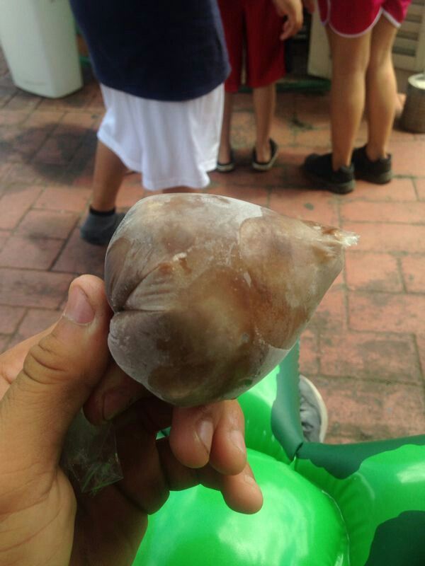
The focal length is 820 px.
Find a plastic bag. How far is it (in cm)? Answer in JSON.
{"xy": [213, 291], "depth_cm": 28.7}
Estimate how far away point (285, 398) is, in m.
0.423
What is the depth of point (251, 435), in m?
0.411
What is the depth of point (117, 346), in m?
0.298
